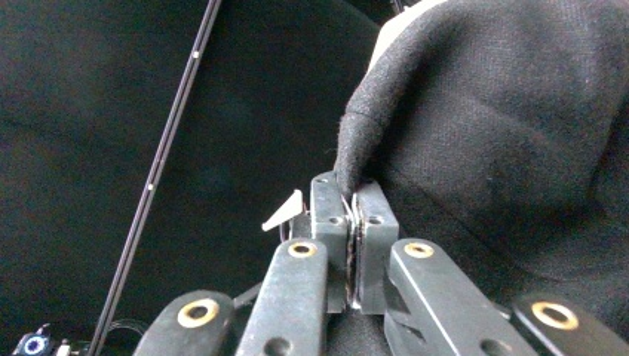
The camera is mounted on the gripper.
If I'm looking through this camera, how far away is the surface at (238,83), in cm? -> ~130.0 centimetres
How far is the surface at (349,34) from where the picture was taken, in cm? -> ~145.6 centimetres
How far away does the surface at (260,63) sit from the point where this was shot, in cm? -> ~132.4 centimetres
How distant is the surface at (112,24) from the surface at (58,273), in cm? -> ~91.1 centimetres
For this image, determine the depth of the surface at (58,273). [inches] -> ~45.6 inches
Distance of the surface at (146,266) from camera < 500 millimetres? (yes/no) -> No
